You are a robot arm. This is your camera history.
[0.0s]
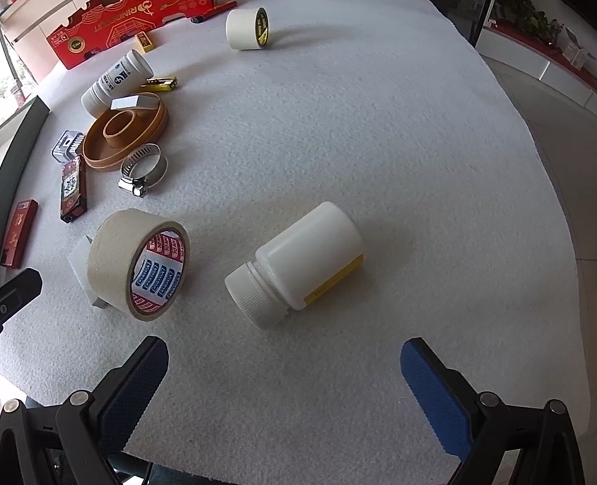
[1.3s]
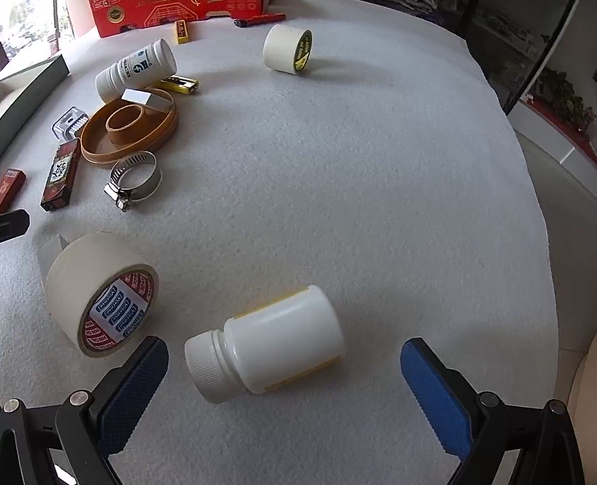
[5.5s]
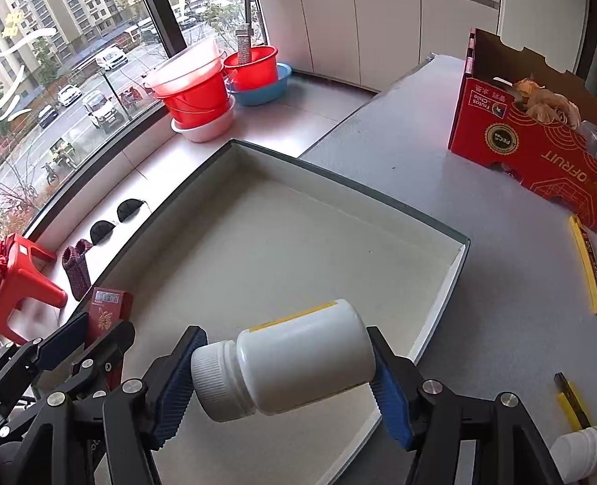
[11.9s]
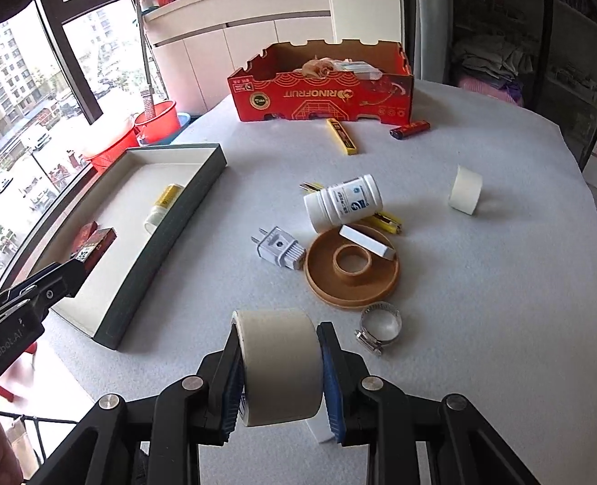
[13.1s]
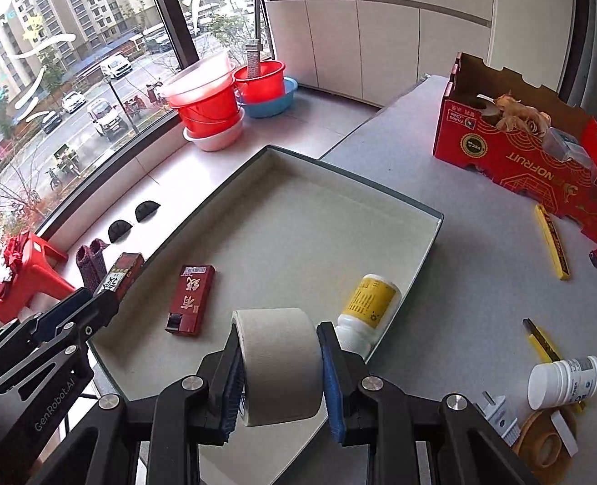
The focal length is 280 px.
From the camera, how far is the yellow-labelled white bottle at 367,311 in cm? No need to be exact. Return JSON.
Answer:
{"value_cm": 19}
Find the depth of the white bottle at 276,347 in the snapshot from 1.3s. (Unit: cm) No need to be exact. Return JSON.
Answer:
{"value_cm": 10}
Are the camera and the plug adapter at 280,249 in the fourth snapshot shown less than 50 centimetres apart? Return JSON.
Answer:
{"value": true}
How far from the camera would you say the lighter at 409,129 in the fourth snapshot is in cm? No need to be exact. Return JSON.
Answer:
{"value_cm": 37}
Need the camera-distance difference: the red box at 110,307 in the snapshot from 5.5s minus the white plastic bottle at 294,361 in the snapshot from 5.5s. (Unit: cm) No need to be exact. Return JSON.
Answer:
{"value_cm": 6}
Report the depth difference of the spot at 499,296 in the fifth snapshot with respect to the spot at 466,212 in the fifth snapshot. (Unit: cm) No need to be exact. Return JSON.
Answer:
{"value_cm": -6}
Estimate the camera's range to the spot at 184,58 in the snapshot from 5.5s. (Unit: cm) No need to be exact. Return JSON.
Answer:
{"value_cm": 86}
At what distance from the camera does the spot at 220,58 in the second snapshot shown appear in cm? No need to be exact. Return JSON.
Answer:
{"value_cm": 25}
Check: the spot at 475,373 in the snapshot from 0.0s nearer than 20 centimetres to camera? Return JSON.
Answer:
{"value": true}
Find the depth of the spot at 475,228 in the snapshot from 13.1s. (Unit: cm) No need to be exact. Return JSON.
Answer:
{"value_cm": 26}
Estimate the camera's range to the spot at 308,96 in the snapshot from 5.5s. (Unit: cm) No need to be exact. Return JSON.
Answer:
{"value_cm": 129}
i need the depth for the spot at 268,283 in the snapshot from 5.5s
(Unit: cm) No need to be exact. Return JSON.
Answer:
{"value_cm": 19}
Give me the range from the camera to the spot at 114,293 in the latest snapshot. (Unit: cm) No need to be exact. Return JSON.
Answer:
{"value_cm": 16}
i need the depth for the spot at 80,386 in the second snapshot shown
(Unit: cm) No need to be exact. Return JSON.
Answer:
{"value_cm": 10}
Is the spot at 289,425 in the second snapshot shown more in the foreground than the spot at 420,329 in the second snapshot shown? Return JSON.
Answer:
{"value": true}
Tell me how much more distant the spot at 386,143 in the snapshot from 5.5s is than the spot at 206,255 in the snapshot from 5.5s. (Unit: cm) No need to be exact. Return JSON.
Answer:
{"value_cm": 5}
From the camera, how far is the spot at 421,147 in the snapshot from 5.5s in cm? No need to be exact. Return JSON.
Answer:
{"value_cm": 25}
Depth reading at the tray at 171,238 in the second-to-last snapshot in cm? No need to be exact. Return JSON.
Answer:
{"value_cm": 29}
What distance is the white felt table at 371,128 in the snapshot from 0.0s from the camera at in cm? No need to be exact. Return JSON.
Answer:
{"value_cm": 19}
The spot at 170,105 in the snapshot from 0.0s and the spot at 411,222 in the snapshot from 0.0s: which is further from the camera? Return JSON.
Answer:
{"value": "spot at 170,105 in the snapshot from 0.0s"}
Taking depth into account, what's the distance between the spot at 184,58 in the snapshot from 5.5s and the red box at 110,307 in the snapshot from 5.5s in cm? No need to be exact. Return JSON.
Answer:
{"value_cm": 110}
